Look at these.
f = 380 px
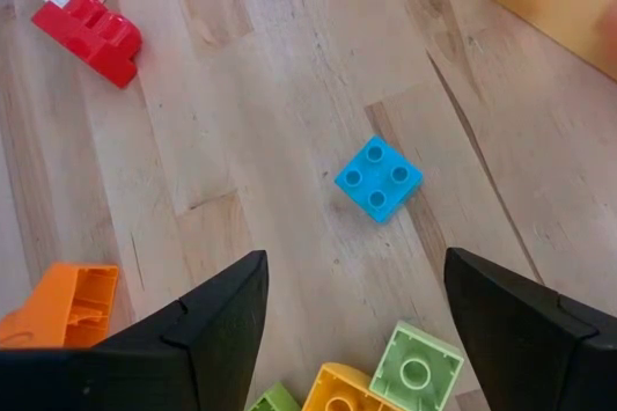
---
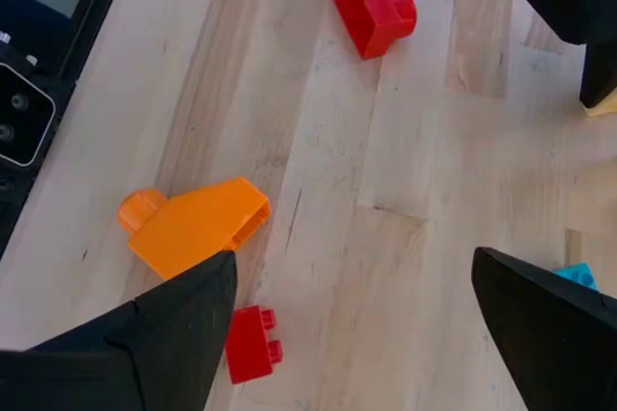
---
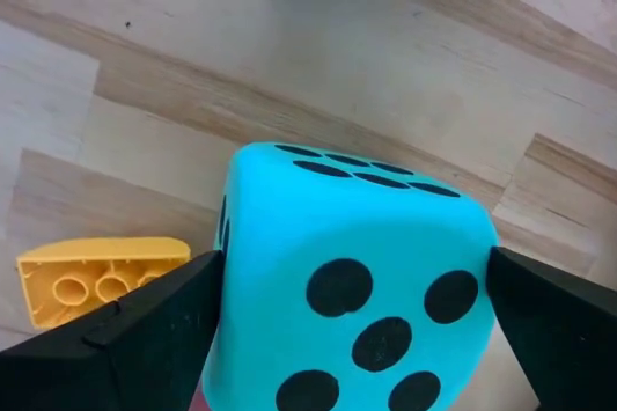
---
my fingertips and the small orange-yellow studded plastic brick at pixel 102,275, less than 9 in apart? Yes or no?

Yes.

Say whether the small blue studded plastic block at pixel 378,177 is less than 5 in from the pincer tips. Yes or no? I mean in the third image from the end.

Yes.

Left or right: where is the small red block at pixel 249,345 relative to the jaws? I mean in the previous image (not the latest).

I'm going with left.

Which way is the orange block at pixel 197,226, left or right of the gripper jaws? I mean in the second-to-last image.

From what I can see, left.

